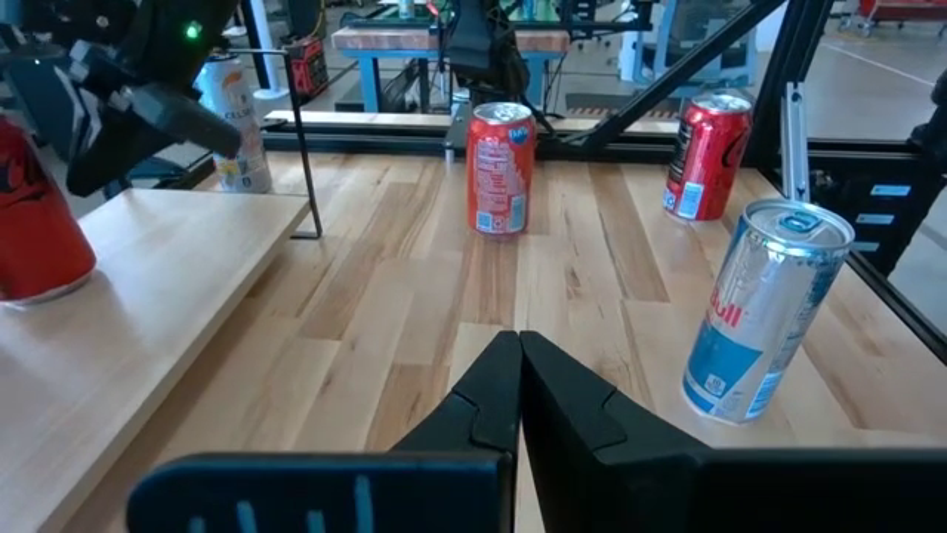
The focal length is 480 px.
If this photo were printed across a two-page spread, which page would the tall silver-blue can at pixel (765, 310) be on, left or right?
right

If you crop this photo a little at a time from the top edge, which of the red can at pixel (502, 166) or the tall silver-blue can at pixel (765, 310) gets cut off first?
the red can

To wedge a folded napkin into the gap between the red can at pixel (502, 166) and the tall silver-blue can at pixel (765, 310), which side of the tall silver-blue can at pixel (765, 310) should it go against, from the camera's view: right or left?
left

